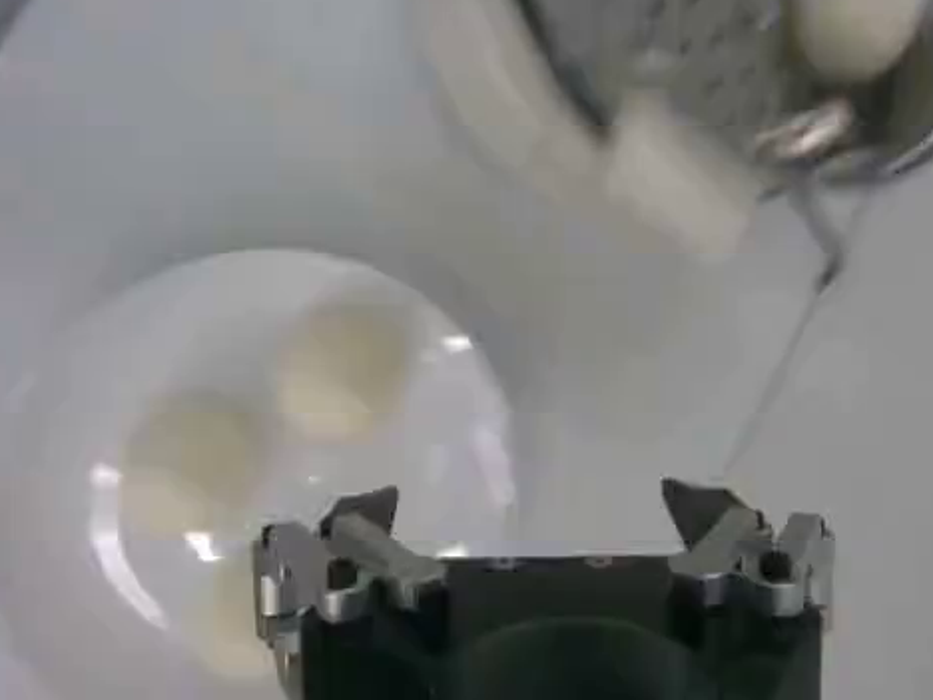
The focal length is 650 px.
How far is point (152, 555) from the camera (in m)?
0.384
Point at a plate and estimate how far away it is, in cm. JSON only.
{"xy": [62, 445], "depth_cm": 35.4}
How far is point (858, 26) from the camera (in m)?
0.352
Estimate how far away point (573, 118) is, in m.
0.316
